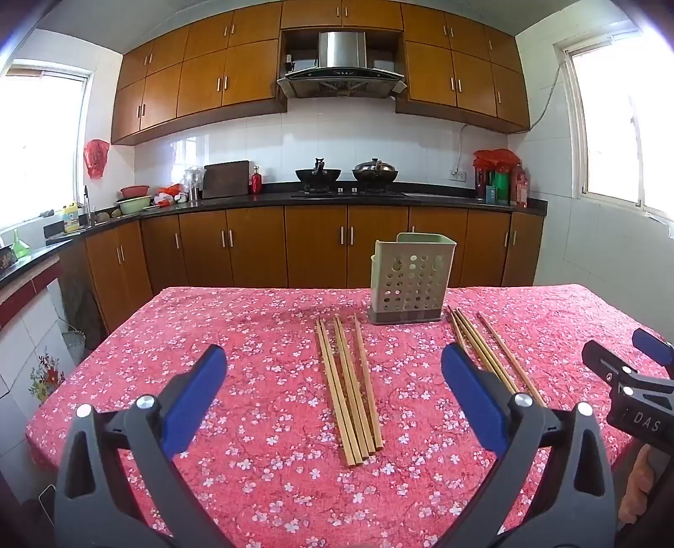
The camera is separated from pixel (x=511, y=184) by 5.5 ft.
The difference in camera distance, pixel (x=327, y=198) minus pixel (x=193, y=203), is -0.8 ft.
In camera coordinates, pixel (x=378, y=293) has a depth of 1.3 ft.
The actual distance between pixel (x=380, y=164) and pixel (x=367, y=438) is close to 5.5 ft.
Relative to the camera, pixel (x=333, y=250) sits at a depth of 5.2 ft.
